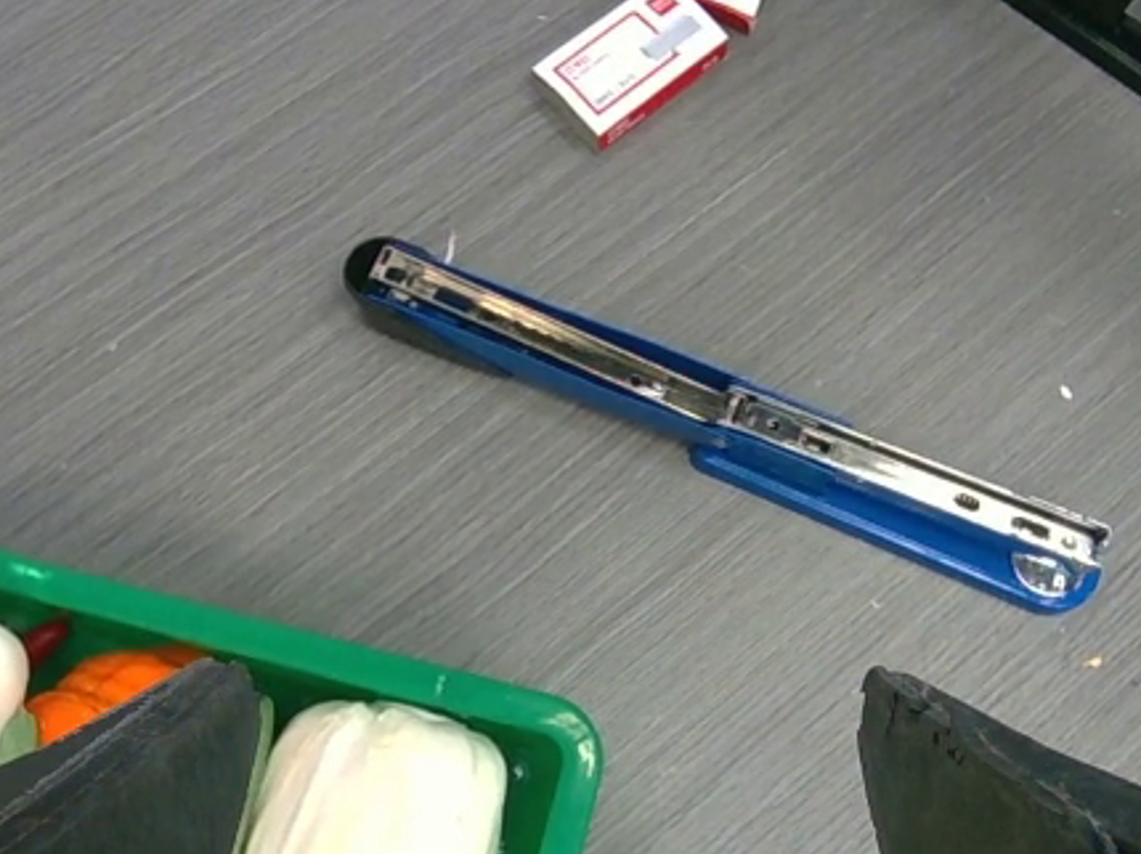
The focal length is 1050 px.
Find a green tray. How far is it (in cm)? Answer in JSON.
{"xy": [550, 741], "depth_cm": 29.8}
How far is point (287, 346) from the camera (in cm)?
38.0
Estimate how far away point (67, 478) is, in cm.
36.6
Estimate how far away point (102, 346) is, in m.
0.38
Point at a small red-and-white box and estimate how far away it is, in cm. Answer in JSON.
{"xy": [624, 64], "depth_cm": 39.7}
